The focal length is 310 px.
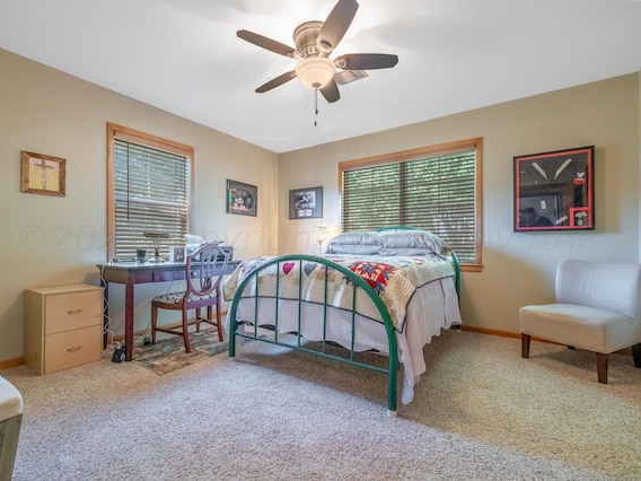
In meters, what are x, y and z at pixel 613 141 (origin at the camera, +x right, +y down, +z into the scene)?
(2.57, -0.87, 2.84)

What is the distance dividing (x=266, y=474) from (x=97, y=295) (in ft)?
6.56

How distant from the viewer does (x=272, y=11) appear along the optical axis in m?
1.95

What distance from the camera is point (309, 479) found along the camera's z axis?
4.10 feet

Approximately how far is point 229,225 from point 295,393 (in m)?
2.64

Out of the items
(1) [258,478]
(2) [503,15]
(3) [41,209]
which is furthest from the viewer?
(3) [41,209]

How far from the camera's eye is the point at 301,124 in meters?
3.82

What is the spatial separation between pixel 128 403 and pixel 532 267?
358 cm

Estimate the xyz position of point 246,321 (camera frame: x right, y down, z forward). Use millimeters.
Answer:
(-589, 638, 2430)

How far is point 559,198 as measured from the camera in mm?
3009

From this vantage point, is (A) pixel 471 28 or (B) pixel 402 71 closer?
(A) pixel 471 28

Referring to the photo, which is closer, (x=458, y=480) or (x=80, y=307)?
(x=458, y=480)

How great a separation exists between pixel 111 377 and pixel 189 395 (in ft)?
2.24

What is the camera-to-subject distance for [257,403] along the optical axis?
1.82 meters

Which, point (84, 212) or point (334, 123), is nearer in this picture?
point (84, 212)

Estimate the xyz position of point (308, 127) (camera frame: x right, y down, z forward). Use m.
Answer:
(-0.16, -1.42, 3.90)

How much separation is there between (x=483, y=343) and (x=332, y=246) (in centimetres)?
179

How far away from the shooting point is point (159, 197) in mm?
3304

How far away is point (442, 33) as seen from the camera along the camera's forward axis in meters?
2.19

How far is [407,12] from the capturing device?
199 cm

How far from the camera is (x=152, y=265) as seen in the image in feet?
8.23

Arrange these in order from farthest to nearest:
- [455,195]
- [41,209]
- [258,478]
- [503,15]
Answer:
1. [455,195]
2. [41,209]
3. [503,15]
4. [258,478]

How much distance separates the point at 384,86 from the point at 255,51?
4.00 ft
